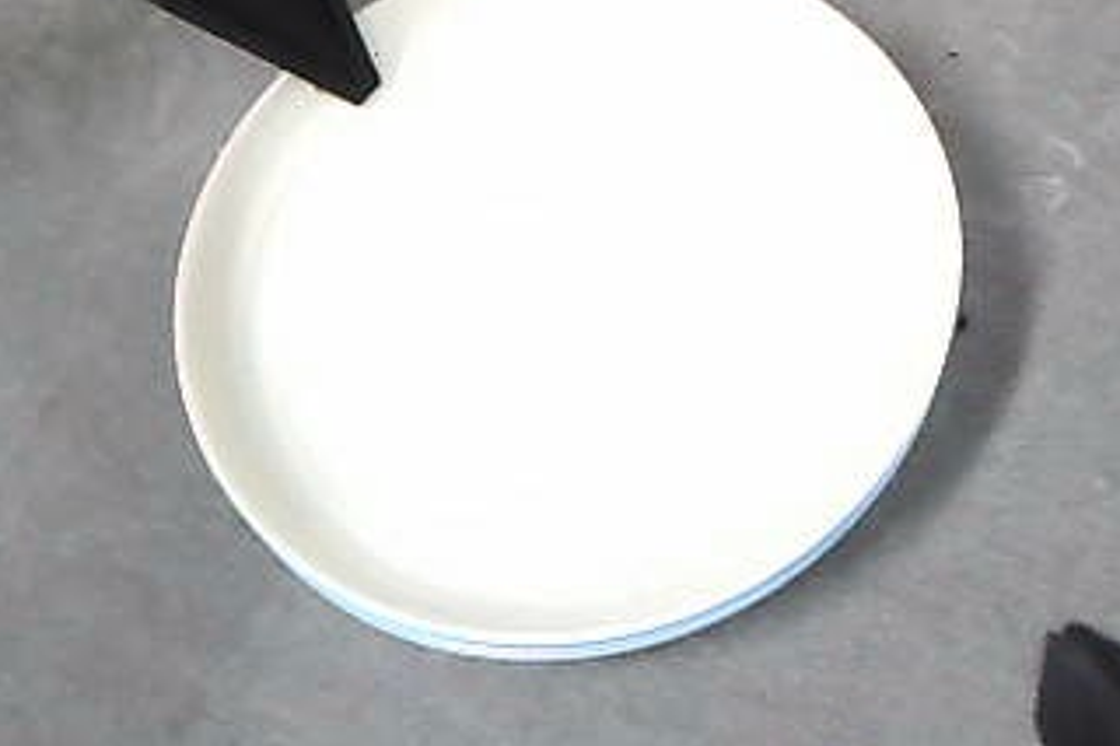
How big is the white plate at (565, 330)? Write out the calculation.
True span ≈ 20.2 cm
Edges: (269, 542), (878, 54)
Apparent span = √((878 − 269)² + (542 − 54)²) = 780 px
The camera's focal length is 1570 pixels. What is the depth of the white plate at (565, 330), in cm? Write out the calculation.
Depth = focal length × true span / apparent span = 1570 × 20.2 / 780 = 40.7 cm
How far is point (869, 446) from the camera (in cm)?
37.5
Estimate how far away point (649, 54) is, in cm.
45.8
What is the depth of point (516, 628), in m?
0.376
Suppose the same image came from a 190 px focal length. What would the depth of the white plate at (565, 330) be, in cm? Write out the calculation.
Depth = focal length × true span / apparent span = 190 × 20.2 / 780 = 4.9 cm
